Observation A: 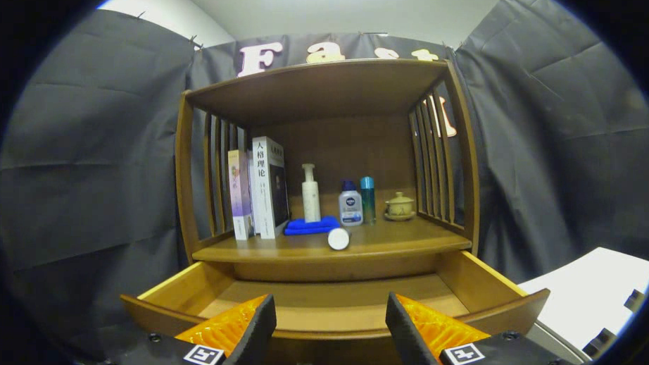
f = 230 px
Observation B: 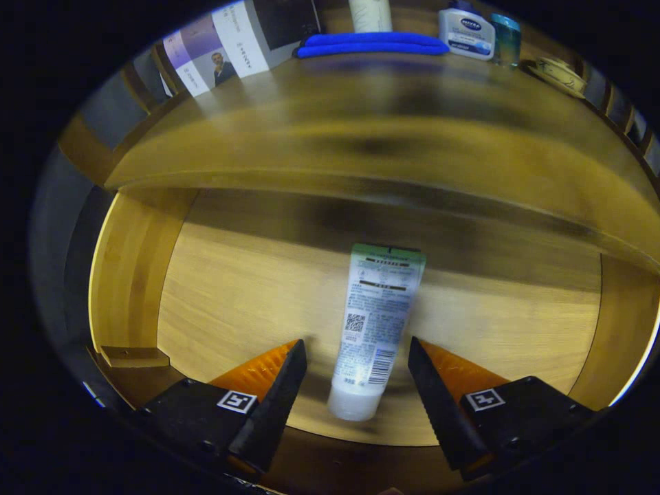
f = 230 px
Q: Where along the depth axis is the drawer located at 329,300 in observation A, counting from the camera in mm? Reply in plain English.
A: Its depth is about 382 mm.
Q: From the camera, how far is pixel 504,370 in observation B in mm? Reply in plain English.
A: The depth is 113 mm.
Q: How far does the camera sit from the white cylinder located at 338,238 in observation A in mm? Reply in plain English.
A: I'd estimate 390 mm.
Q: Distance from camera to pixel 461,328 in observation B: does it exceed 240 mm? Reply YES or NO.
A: NO
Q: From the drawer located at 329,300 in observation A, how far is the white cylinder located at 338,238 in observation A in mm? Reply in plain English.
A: roughly 143 mm
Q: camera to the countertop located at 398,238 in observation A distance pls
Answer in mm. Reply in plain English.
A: The depth is 419 mm.
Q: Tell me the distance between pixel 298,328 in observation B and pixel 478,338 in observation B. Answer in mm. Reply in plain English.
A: Looks like 144 mm.
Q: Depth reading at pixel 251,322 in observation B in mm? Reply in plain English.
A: The depth is 183 mm.
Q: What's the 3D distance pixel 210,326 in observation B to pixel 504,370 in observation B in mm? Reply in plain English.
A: ~276 mm
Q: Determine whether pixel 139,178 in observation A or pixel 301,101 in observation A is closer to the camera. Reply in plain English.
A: That would be pixel 301,101 in observation A.
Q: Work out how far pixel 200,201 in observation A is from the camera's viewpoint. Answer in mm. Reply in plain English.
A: Approximately 950 mm.
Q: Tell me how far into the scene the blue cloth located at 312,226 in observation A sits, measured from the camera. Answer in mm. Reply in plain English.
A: It's about 543 mm away.
